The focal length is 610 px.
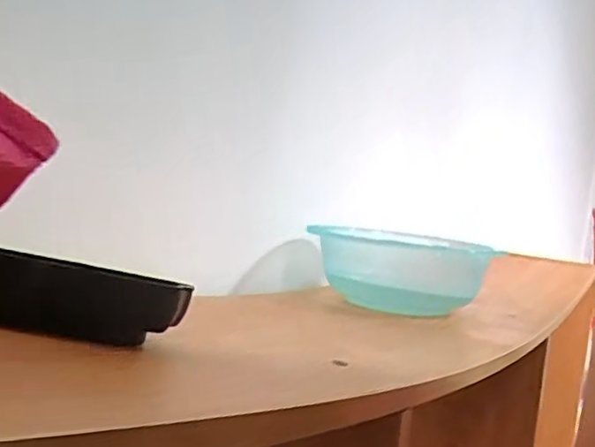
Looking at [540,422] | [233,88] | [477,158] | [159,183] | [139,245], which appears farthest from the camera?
[477,158]

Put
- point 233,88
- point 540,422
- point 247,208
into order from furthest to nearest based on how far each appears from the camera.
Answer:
point 540,422
point 247,208
point 233,88

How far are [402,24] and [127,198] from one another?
28.2 centimetres

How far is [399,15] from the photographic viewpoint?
0.519 m

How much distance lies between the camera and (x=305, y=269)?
70.5cm

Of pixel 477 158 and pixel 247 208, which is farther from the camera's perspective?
pixel 477 158

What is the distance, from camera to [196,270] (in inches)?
21.34

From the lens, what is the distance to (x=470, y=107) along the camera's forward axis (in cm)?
67.0

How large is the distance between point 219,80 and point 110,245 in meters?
0.172

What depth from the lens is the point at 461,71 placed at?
2.075 feet

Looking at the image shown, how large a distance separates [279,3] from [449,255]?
293 millimetres

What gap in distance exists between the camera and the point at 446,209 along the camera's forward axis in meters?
0.716

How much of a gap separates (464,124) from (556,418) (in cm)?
32.0

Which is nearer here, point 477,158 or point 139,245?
point 139,245

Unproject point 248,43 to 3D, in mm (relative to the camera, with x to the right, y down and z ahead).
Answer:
(-28, -102, 343)

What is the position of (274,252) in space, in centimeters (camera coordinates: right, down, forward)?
(-2.4, 3.1, 64.8)

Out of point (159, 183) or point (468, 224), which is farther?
point (468, 224)

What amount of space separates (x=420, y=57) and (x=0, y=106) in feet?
1.584

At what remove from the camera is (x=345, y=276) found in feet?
1.877

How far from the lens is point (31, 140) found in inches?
5.92

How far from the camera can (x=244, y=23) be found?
12.61 inches

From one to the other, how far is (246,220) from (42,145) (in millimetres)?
388

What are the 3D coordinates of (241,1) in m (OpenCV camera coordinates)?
(-0.027, -0.109, 0.297)
